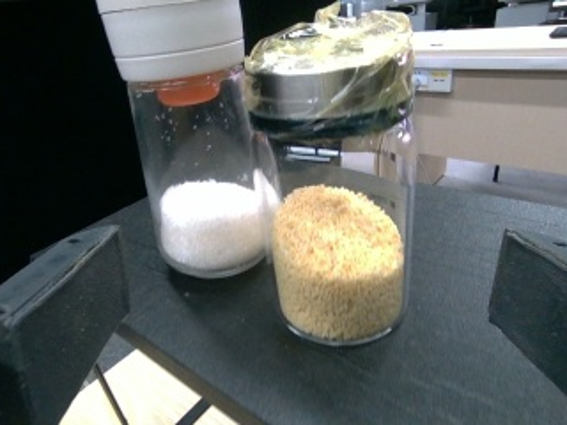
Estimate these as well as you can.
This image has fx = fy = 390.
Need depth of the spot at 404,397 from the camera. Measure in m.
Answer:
Close to 0.133 m.
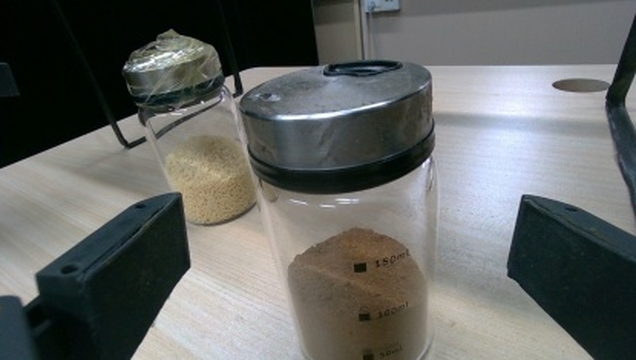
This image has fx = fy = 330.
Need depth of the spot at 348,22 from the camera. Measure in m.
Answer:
Close to 1.698 m.
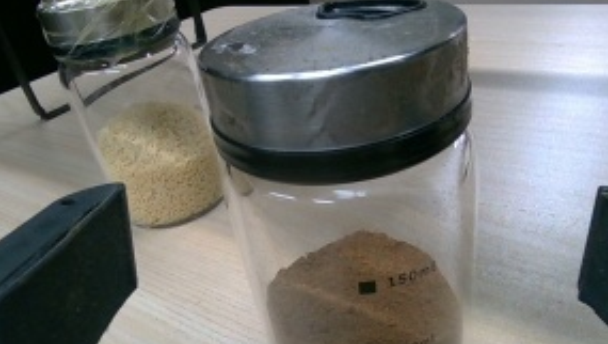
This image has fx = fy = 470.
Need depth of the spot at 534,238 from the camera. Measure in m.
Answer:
Close to 0.187 m.
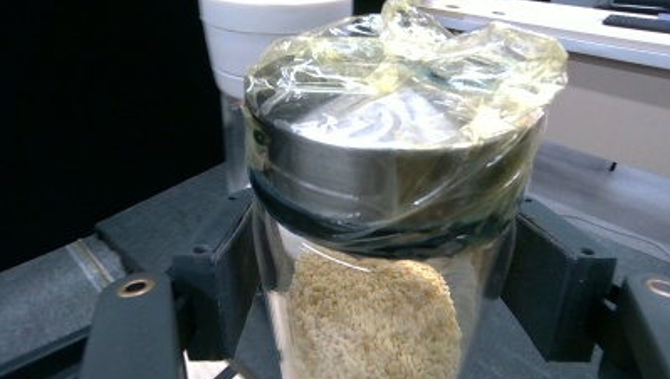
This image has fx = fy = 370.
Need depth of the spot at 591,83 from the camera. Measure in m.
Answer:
Close to 1.249 m.
